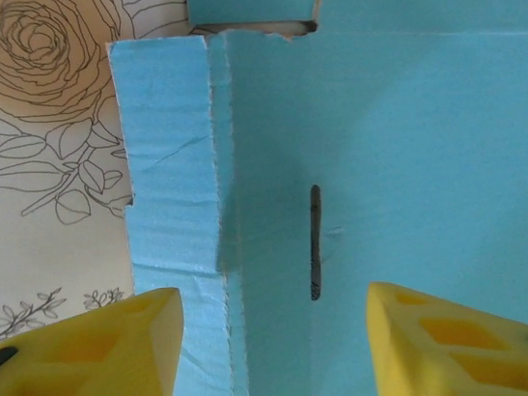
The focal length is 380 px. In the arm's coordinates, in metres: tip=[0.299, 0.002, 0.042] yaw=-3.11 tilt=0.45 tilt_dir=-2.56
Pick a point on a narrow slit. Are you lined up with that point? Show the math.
Narrow slit: pixel (316, 195)
Going straight down, the gripper lands at: (255, 279)
Error right in the image ≈ 0.025 m
Error up in the image ≈ 0.019 m
Image right, in the arm's axes = (cos(yaw), sin(yaw)) = (cos(-3.11), sin(-3.11)) = (-1.000, -0.032)
Image up, in the arm's axes = (-sin(yaw), cos(yaw)) = (0.032, -1.000)
Move = error right * image right + error up * image up = 0.025 * (-1.000, -0.032) + 0.019 * (0.032, -1.000) = (-0.024, -0.020) m
Goal = tip + move = (0.299, 0.002) + (-0.024, -0.020) = (0.275, -0.018) m
Length of the move = sqrt((-0.024)^2 + (-0.020)^2) = 0.031 m
Lined up (within 0.02 m)? 0.031 >= 0.02, so no
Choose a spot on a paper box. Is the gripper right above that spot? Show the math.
Paper box: pixel (423, 105)
Going straight down, the gripper lands at: (255, 279)
Error right in the image ≈ 0.070 m
Error up in the image ≈ 0.045 m
Image right, in the arm's axes = (cos(yaw), sin(yaw)) = (cos(-3.11), sin(-3.11)) = (-1.000, -0.032)
Image up, in the arm's axes = (-sin(yaw), cos(yaw)) = (0.032, -1.000)
Move = error right * image right + error up * image up = 0.070 * (-1.000, -0.032) + 0.045 * (0.032, -1.000) = (-0.069, -0.047) m
Goal = tip + move = (0.299, 0.002) + (-0.069, -0.047) = (0.230, -0.045) m
Length of the move = sqrt((-0.069)^2 + (-0.047)^2) = 0.083 m
Lined up (within 0.02 m)? 0.083 >= 0.02, so no
